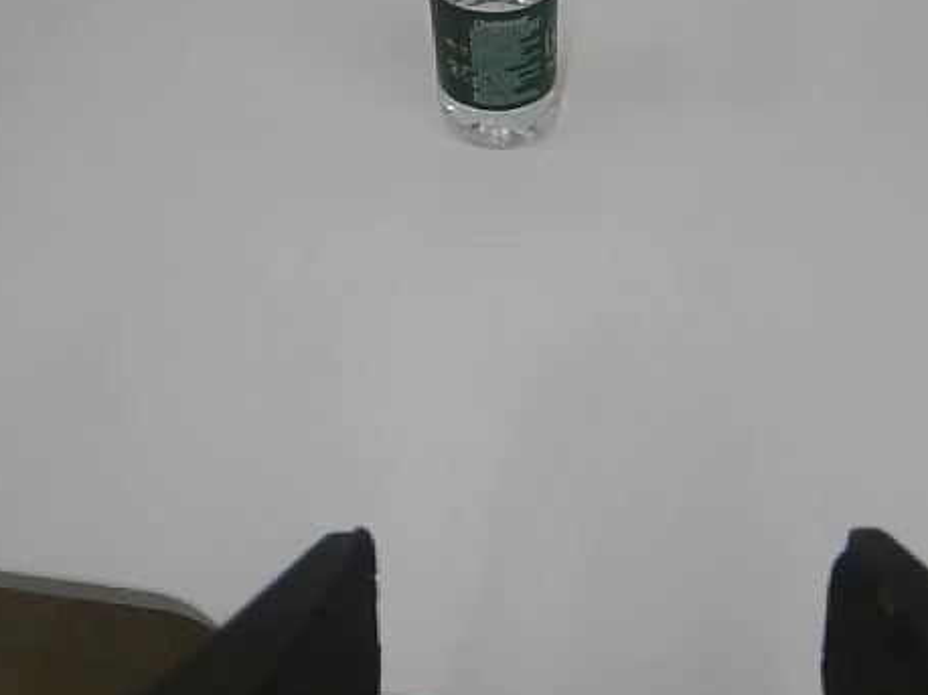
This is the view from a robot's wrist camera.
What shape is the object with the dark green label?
Roughly cylindrical
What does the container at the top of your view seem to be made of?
It seems to be made of clear plastic.
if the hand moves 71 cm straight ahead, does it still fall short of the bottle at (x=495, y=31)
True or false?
false
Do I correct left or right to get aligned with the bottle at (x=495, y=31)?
left
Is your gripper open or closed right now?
It is open.
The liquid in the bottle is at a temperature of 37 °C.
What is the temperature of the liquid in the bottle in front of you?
The liquid in the bottle is at 37 °C.
